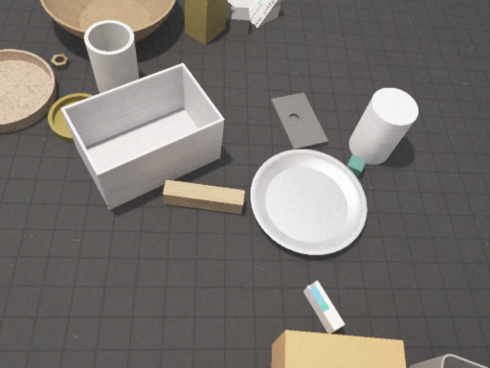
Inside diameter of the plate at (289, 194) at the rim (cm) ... 13.5 centimetres
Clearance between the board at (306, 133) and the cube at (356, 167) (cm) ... 3.6 centimetres
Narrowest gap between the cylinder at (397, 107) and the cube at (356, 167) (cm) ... 0.9 centimetres
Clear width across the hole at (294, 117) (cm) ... 1.4 centimetres
